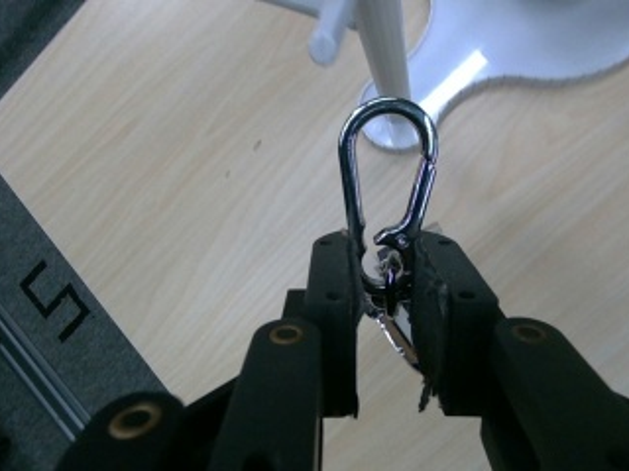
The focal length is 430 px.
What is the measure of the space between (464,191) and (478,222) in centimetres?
2.5

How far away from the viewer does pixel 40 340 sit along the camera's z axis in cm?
125.6

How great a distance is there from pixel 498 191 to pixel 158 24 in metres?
0.31

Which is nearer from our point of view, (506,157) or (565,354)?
(565,354)

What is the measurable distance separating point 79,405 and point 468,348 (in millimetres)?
1398

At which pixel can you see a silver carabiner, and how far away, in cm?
(388, 171), 31.4 cm

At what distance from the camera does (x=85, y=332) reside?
1.22 meters

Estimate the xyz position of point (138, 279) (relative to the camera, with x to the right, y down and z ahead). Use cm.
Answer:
(-14.5, 3.7, 36.6)

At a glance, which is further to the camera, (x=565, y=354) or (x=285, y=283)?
(x=285, y=283)

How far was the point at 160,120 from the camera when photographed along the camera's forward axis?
1.191 ft

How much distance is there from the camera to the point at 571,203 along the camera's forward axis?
0.918ft

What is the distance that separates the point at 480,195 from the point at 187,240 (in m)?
0.23

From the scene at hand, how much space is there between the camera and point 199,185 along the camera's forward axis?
1.156 feet

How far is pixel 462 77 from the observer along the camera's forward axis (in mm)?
288

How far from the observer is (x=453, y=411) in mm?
80

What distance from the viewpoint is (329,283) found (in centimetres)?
8.5

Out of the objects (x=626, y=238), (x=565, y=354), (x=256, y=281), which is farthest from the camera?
(x=256, y=281)

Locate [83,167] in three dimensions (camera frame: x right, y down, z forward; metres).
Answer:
(-0.197, -0.058, 0.380)

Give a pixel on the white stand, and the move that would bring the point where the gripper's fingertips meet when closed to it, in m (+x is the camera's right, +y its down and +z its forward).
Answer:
[521, 46], offset (0.122, -0.137, 0.166)
